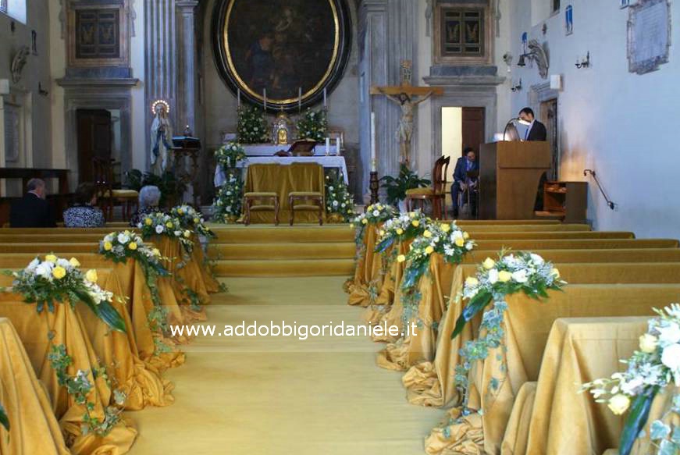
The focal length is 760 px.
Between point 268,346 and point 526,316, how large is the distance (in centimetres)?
242

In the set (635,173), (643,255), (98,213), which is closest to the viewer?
(643,255)

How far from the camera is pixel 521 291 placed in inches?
139

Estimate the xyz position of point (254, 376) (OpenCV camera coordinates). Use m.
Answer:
(-0.53, 0.93, 4.71)

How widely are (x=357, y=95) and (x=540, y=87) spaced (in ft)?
13.3

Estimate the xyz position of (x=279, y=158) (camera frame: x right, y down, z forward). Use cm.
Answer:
(-94, -107, 1186)

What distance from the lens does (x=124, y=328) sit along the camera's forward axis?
401cm

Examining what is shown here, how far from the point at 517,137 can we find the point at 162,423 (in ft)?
19.4

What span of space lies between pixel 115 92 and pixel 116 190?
9.60 feet

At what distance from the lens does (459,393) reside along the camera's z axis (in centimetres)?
417

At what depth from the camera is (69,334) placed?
350 cm

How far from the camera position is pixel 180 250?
673cm

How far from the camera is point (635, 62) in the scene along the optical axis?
30.0 feet

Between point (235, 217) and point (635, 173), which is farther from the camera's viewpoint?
point (235, 217)

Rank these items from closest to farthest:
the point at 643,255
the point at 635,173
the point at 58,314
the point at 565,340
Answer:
1. the point at 565,340
2. the point at 58,314
3. the point at 643,255
4. the point at 635,173

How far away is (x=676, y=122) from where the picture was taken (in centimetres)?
823

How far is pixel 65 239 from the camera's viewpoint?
6.12 metres

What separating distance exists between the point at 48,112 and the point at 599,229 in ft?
30.5

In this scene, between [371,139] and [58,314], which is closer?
[58,314]

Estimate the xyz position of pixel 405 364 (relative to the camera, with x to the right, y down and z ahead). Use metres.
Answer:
(0.42, 0.87, 4.89)

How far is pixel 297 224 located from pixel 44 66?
234 inches

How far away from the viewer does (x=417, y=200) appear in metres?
13.1

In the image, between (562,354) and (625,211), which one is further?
(625,211)
